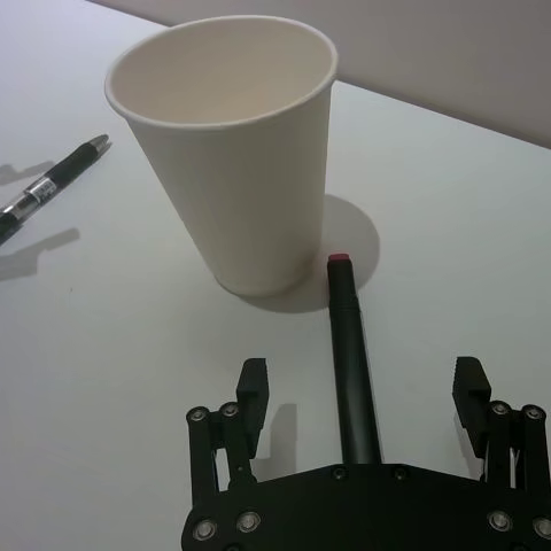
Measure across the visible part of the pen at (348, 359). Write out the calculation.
Actual span: about 1.5 cm
Edge pixels: (333, 361), (367, 358)
Apparent span = sqrt((367 - 333)^2 + (361 - 358)^2) = 34 px
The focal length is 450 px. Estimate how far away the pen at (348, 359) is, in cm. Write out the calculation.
Depth = focal length * actual span / apparent span = 450 * 1.5 / 34 = 19.9 cm
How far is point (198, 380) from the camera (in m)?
0.21
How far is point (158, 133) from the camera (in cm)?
15.1
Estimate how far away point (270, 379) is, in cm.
21.2
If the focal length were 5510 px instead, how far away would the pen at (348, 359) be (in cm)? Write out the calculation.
Depth = focal length * actual span / apparent span = 5510 * 1.5 / 34 = 243.1 cm
